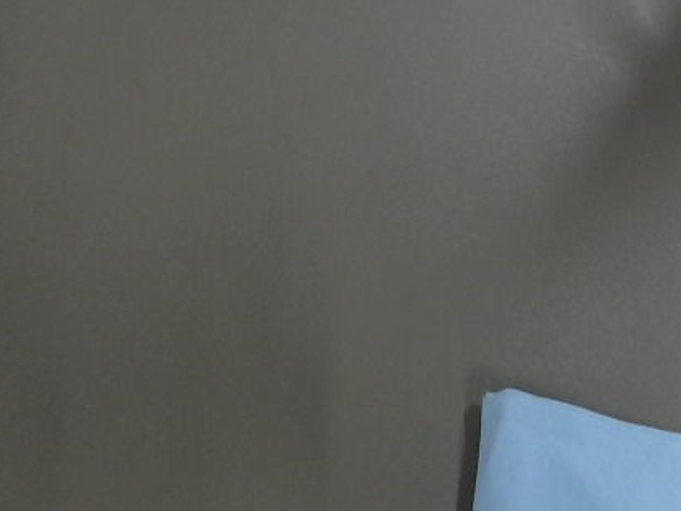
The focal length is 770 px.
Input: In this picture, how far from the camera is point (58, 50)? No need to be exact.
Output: 12 inches.
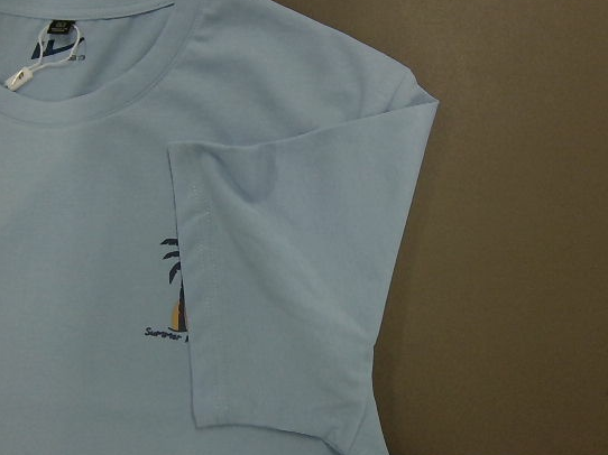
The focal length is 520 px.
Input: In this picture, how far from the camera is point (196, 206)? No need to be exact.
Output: 13 inches.
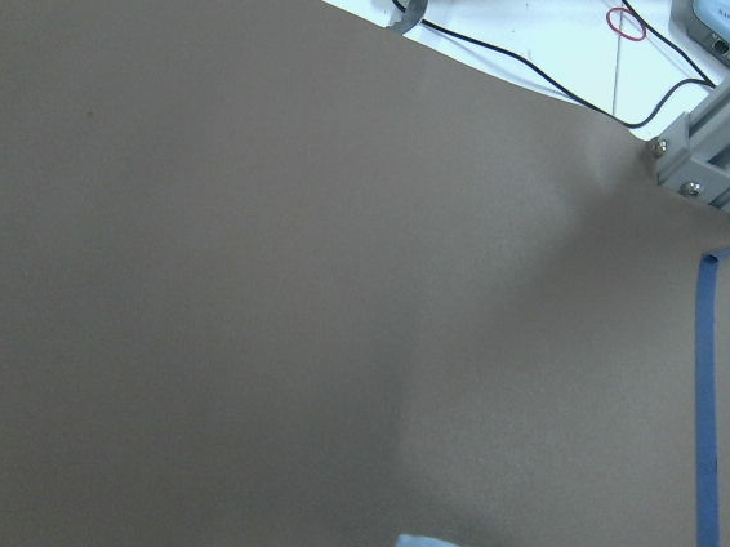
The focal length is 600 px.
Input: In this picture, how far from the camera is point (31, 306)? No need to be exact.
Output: 8 inches.
